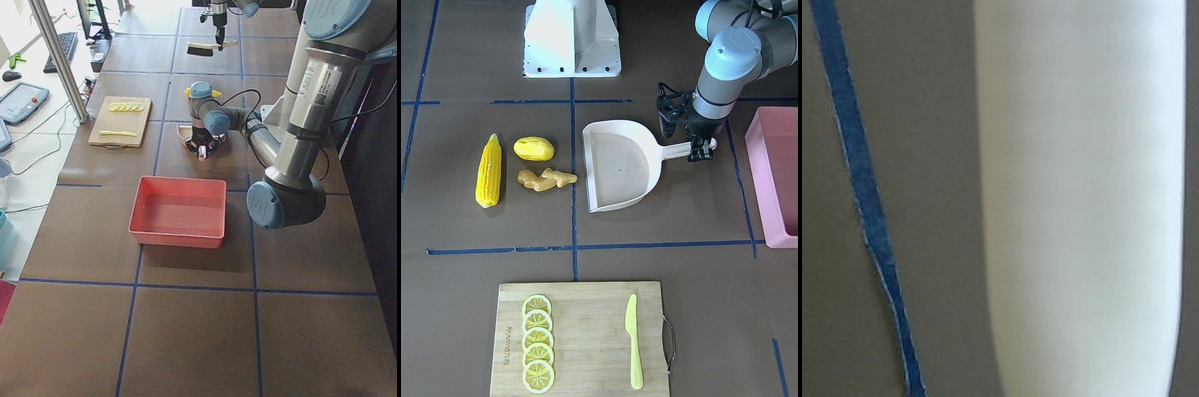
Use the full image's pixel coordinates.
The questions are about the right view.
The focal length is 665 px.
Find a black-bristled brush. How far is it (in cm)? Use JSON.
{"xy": [1081, 178], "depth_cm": 10.8}
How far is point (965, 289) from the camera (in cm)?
25.9
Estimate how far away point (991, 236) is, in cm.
11.7
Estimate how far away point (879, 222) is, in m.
0.260
